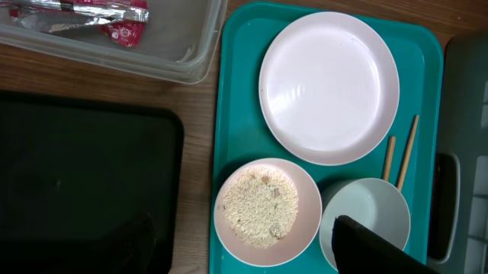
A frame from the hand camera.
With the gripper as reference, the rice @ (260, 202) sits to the right.
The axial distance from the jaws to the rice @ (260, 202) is 15.9 centimetres.
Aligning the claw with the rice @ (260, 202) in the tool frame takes 1.9 centimetres right and 12.6 centimetres down.
